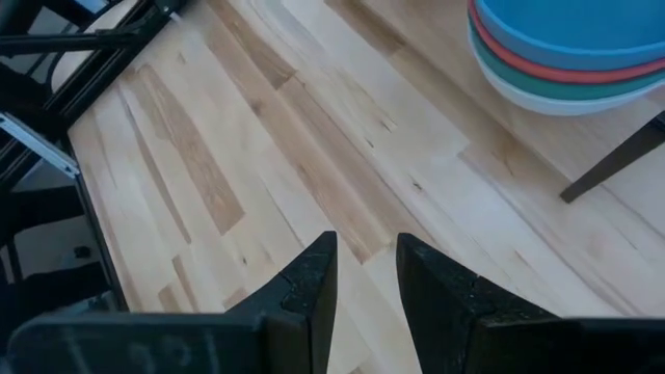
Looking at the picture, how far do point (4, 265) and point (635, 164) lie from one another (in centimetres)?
187.3

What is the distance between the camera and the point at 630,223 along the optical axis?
29.5 centimetres

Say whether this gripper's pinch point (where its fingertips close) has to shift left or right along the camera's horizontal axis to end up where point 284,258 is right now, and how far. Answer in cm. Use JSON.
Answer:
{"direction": "left", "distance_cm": 7.5}

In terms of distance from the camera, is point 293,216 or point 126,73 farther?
point 126,73

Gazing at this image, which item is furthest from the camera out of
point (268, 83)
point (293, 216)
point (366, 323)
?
point (268, 83)

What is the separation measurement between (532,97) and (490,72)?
0.034m

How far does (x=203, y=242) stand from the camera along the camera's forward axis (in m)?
0.460

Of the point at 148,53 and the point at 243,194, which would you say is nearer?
the point at 243,194

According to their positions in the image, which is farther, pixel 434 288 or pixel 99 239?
pixel 99 239

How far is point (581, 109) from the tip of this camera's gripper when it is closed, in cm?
21.6

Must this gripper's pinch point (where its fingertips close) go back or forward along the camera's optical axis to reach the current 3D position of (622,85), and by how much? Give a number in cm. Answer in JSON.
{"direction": "forward", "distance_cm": 9.3}

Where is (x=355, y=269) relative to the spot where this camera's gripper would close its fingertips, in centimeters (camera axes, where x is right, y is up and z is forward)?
(1.0, -6.9, 26.6)

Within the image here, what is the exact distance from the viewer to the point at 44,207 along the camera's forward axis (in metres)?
1.360

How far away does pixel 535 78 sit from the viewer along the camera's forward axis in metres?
0.214

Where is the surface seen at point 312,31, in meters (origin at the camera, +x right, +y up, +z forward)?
(-0.036, 0.223, 0.473)

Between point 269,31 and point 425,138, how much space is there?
29.5 centimetres

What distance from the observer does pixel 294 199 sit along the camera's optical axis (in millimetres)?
423

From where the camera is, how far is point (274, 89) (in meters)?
0.474

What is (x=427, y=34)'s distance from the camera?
35.7 centimetres

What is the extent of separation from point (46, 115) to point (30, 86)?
0.089 metres

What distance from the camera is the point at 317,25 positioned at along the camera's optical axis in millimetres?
472

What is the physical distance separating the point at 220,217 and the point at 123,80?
364mm

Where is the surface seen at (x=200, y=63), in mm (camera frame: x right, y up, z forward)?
(-223, 205, 543)

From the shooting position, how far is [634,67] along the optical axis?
0.183 m

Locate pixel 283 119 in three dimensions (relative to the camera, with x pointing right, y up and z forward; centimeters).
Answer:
(-7.4, 9.5, 45.7)

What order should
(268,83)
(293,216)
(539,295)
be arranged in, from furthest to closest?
(268,83), (293,216), (539,295)

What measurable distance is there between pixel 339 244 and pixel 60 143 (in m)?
0.593
